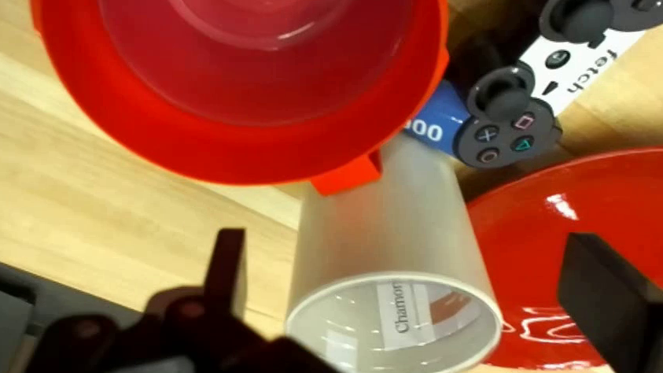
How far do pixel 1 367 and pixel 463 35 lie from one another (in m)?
2.494

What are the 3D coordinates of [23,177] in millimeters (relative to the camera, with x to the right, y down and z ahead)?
(-200, -6, 365)

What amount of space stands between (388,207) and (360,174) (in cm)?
2.0

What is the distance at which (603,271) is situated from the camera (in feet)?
0.464

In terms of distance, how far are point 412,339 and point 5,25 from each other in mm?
267

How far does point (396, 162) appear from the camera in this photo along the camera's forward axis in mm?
284

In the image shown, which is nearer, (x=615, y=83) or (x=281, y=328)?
(x=615, y=83)

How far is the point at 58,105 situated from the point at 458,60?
0.221 m

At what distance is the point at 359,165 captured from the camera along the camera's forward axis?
0.258 meters

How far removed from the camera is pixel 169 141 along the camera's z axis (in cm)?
24.7

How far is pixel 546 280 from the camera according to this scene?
1.425 feet

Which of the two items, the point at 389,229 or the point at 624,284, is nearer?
the point at 624,284

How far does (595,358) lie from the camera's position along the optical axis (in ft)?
1.547

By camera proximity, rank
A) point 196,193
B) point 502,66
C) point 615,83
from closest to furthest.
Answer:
point 502,66 → point 615,83 → point 196,193

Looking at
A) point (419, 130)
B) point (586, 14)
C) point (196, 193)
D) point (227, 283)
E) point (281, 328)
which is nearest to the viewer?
point (227, 283)

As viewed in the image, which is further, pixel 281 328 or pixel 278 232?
pixel 281 328

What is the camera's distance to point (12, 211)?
0.390 m

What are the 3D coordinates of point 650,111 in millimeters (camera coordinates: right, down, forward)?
(173, -41, 325)

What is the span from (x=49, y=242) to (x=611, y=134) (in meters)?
0.382

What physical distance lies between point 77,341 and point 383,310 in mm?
243

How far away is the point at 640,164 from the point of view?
0.329 metres

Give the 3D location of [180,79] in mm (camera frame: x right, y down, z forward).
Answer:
(-68, -48, 256)

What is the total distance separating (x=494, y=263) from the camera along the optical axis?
0.415 metres
